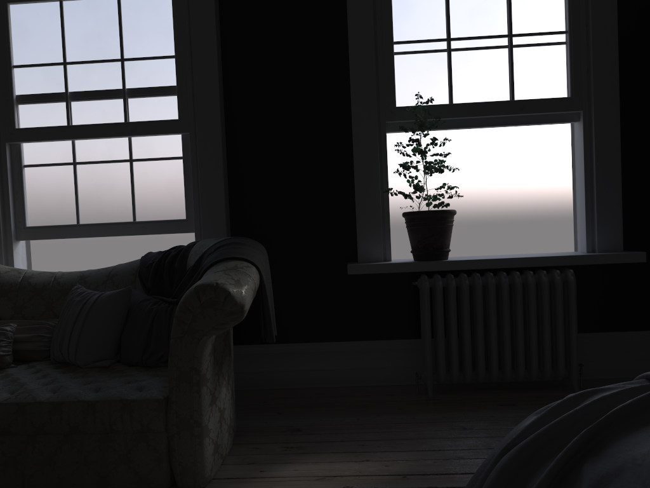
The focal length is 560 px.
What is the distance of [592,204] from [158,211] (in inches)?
123

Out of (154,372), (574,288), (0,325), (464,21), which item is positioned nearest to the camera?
(154,372)

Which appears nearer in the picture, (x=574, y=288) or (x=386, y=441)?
(x=386, y=441)

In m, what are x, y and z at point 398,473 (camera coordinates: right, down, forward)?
(0.34, 1.02, 2.63)

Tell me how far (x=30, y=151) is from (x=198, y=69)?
1.42 metres

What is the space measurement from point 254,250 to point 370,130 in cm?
146

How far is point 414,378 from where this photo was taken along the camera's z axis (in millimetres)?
4111

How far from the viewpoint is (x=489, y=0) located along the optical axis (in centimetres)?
394

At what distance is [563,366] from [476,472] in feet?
7.26

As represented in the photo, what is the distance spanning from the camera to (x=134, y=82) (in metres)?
4.08

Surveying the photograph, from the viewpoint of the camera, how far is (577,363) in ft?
12.2

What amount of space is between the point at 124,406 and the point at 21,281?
1.59m

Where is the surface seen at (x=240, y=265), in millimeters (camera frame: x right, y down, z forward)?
(-414, 49, 2768)

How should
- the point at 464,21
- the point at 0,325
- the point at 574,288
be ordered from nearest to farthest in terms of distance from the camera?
the point at 0,325 → the point at 574,288 → the point at 464,21

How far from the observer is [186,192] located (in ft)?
13.5

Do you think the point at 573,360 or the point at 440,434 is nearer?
the point at 440,434

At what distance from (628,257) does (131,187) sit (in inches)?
139

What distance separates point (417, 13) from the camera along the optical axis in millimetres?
3965

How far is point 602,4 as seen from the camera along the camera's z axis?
12.6 feet

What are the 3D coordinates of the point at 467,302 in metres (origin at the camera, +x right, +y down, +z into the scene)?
(0.94, 0.31, 3.72)

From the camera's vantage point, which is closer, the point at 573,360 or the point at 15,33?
the point at 573,360

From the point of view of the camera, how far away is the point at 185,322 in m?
2.52

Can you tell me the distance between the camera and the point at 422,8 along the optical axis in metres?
3.96
